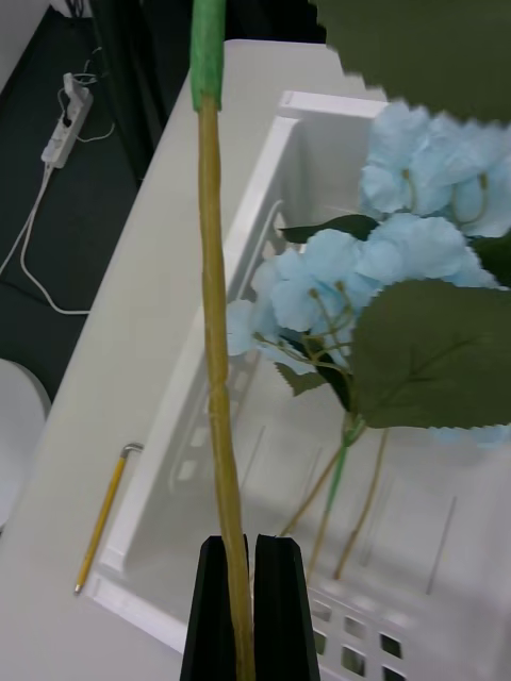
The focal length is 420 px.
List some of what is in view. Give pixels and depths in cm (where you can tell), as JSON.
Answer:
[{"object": "long flower stem", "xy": [214, 319]}, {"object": "bin", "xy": [257, 214], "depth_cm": 29.6}]

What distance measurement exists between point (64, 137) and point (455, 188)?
1.561 m

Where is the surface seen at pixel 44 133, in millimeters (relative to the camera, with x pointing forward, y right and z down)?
(1511, -764, -759)

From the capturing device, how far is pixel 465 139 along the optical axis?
227 mm

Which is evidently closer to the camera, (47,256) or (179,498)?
(179,498)

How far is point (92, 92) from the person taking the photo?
59.38 inches

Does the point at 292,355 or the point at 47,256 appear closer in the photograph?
the point at 292,355

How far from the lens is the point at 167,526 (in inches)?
11.42

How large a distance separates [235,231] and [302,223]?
0.115 meters

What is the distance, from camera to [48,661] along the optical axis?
1.192 ft

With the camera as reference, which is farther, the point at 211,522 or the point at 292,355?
the point at 211,522

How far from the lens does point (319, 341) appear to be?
250mm

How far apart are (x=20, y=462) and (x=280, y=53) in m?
1.125

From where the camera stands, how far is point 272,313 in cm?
25.6

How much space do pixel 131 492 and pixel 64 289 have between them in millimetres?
1211

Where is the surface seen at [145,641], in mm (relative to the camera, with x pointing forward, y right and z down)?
(348, -91, 254)

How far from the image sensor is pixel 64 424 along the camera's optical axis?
1.351 ft

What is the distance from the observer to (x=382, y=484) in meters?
0.331
